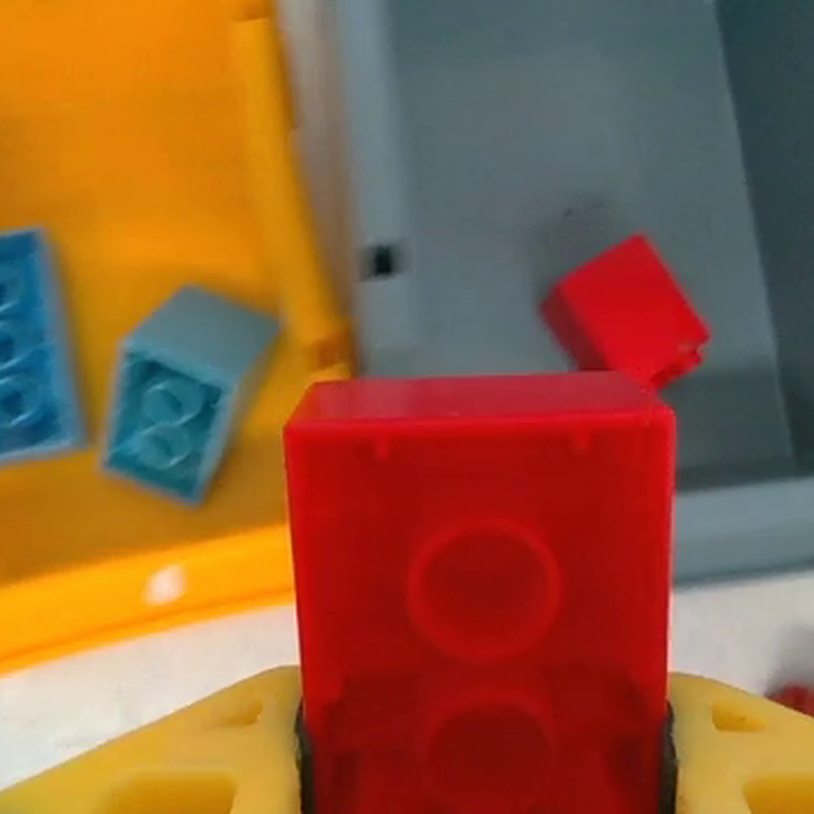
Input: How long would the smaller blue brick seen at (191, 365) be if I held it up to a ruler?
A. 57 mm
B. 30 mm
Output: A
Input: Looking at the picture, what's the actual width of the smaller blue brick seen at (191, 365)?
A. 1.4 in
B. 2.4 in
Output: A
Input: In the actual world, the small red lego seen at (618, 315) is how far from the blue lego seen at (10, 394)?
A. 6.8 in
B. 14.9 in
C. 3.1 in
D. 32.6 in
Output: A
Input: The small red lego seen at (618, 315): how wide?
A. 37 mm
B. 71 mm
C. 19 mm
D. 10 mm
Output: A
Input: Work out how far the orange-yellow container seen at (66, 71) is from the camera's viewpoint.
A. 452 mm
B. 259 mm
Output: B
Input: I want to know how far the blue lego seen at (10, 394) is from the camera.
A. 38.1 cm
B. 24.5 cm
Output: B
